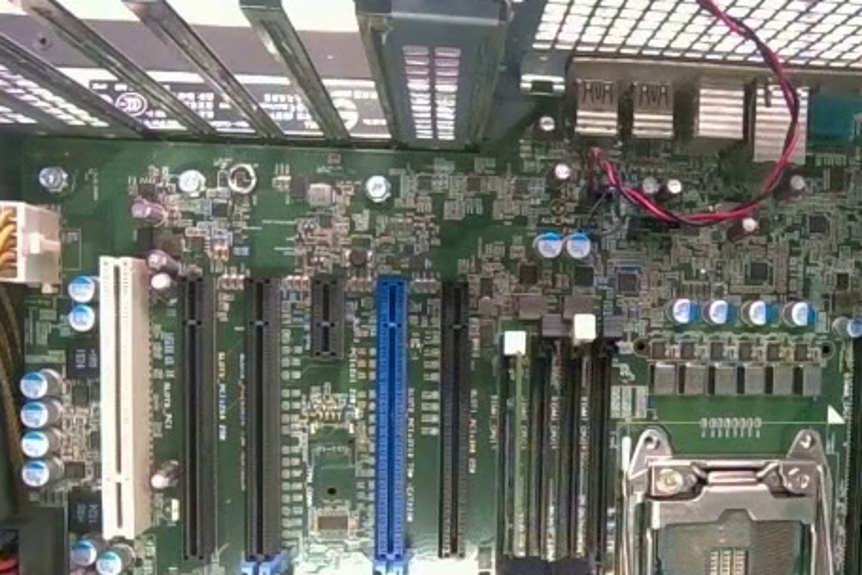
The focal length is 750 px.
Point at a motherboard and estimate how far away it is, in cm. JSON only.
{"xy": [356, 379], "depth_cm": 24.4}
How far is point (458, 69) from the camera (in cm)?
16.3
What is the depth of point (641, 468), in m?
0.254
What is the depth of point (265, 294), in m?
0.230
